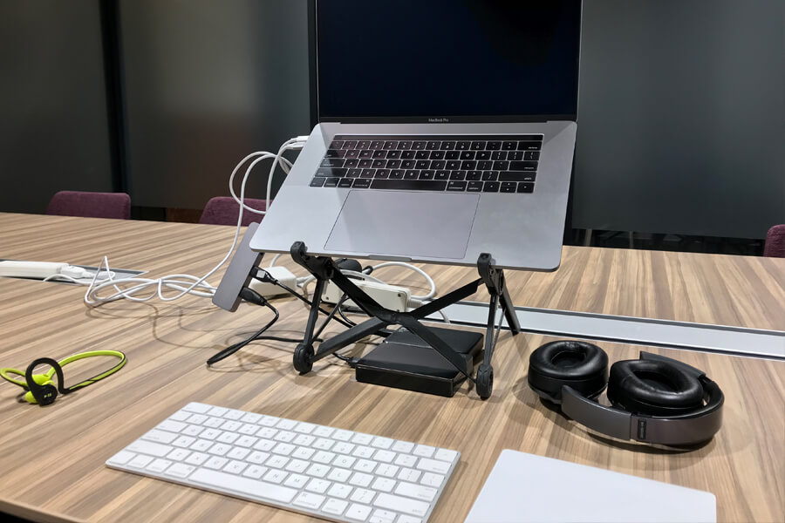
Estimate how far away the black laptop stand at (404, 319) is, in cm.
73.9
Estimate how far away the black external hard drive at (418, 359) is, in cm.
70.3
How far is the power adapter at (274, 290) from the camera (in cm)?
102.7
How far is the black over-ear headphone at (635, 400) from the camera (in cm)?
58.1
